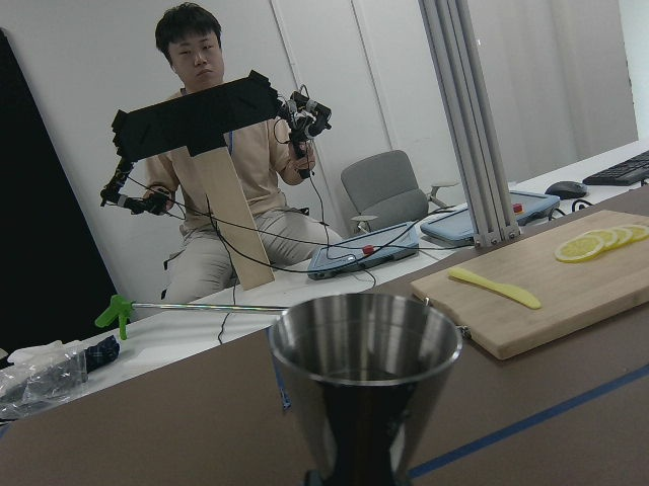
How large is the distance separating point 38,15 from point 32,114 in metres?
0.46

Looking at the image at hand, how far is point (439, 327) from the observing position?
9.41 inches

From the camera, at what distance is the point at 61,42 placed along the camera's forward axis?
2224 mm

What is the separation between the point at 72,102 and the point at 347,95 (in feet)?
4.57

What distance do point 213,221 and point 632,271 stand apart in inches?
41.02

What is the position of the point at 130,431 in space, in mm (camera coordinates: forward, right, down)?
(552, -228, 218)

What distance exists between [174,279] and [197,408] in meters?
1.00

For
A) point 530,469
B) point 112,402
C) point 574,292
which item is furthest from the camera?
point 112,402

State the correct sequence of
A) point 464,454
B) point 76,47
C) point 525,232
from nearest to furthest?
point 464,454 < point 525,232 < point 76,47

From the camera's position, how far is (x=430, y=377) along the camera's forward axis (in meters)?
0.20

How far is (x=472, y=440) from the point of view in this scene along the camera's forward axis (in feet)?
1.22

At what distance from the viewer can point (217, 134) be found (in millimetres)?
1237

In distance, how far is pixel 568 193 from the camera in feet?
3.99

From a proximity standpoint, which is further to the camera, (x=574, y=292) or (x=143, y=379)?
(x=143, y=379)

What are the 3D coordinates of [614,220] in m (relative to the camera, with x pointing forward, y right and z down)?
(0.663, 0.407, -0.036)

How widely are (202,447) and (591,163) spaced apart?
4.825 ft

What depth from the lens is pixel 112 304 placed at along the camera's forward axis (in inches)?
48.51

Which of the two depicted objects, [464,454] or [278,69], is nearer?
[464,454]

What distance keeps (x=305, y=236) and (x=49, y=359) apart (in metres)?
0.81

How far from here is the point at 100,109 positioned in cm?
231.7

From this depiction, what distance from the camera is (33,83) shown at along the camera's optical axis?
222.5 cm

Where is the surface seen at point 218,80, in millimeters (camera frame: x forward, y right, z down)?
(1659, -375, -582)

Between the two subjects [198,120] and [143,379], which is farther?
[198,120]
